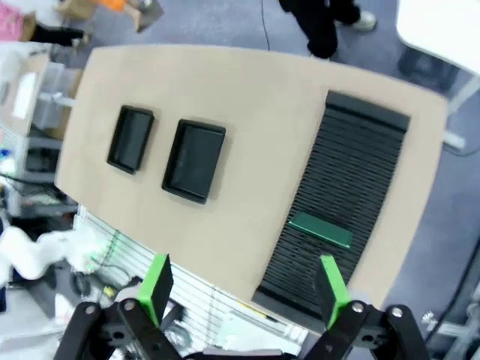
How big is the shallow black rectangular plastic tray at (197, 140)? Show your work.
True size ≈ 18.9 cm
Edges: (182, 196), (203, 123)
Size in the image = √((203 − 182)² + (196 − 123)²) = 76 px
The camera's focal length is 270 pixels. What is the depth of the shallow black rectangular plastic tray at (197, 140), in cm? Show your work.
Distance from the camera = focal length × true size / size in the image = 270 × 18.9 / 76 = 67.1 cm
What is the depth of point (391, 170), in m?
0.48
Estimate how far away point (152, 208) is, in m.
0.72
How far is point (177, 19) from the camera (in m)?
1.78
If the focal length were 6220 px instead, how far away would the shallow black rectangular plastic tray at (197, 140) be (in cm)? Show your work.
Distance from the camera = focal length × true size / size in the image = 6220 × 18.9 / 76 = 1546.8 cm
